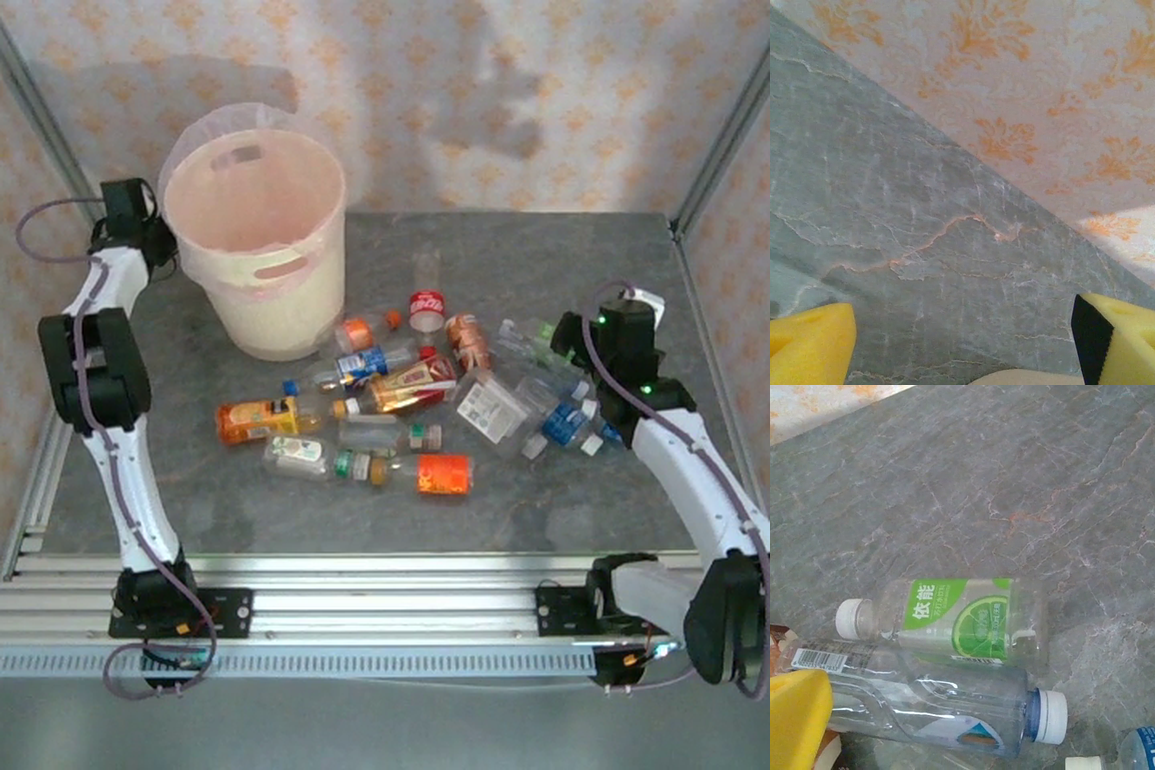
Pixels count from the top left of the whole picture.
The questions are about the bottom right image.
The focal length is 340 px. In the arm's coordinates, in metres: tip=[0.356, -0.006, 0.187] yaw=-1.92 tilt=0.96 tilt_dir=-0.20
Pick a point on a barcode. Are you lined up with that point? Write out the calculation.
Barcode: at (820, 658)
Where the gripper would land if lowered straight down: (1045, 716)
Gap right in the image ≈ -0.131 m
Gap up in the image ≈ 0.031 m
Image right, in the arm's axes = (cos(yaw), sin(yaw)) = (cos(-1.92), sin(-1.92)) = (-0.342, -0.940)
Image up, in the arm's axes = (-sin(yaw), cos(yaw)) = (0.940, -0.342)
Move = gap right · image right + gap up · image up = -0.131 · (-0.342, -0.940) + 0.031 · (0.940, -0.342) = (0.074, 0.113) m
New position = tip + move = (0.356, -0.006) + (0.074, 0.113) = (0.430, 0.107) m
Length of the move = √(0.074² + 0.113²) = 0.135 m
Lined up (within 0.02 m)? 0.135 ≥ 0.02, so no
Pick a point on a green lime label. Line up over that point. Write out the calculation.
Green lime label: at (956, 626)
Where the gripper would land if lowered straight down: (1045, 716)
Gap right in the image ≈ -0.054 m
Gap up in the image ≈ 0.055 m
Image right, in the arm's axes = (cos(yaw), sin(yaw)) = (cos(-1.92), sin(-1.92)) = (-0.342, -0.940)
Image up, in the arm's axes = (-sin(yaw), cos(yaw)) = (0.940, -0.342)
Move = gap right · image right + gap up · image up = -0.054 · (-0.342, -0.940) + 0.055 · (0.940, -0.342) = (0.070, 0.032) m
New position = tip + move = (0.356, -0.006) + (0.070, 0.032) = (0.426, 0.026) m
Length of the move = √(0.070² + 0.032²) = 0.077 m
Lined up before the move (within 0.02 m)? 0.077 ≥ 0.02, so no
